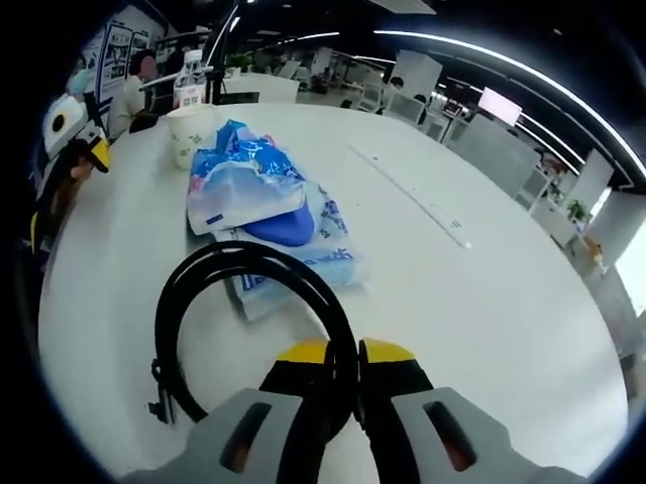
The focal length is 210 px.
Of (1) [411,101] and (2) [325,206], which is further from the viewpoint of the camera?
(1) [411,101]

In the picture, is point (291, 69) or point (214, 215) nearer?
point (214, 215)

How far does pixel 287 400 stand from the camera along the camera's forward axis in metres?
0.054

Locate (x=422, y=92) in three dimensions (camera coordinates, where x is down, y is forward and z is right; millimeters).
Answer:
(-3352, 3543, 1719)

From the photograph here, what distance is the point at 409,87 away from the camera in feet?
11.761

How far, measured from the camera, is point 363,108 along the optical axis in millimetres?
3020

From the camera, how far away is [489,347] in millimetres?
162

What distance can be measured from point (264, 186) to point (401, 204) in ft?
0.666

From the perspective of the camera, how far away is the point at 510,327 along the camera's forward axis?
186 mm

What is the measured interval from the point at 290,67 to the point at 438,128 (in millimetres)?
2494

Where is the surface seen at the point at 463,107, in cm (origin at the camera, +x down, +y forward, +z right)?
(-218.8, 245.3, 189.5)

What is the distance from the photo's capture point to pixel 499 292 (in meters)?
0.222

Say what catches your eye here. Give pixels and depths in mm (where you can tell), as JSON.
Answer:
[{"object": "seam strip", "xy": [412, 198], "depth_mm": 318}, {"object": "paper cup", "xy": [192, 133], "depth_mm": 193}, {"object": "water bottle", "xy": [189, 81]}, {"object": "blue tissue pack", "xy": [257, 197], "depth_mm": 150}]

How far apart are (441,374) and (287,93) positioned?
2.285m

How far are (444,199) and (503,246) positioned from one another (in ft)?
0.469

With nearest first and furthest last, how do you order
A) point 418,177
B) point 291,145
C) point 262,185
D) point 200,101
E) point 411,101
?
point 262,185 < point 200,101 < point 291,145 < point 418,177 < point 411,101

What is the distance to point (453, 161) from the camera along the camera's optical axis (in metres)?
0.610

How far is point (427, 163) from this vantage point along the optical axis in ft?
1.585
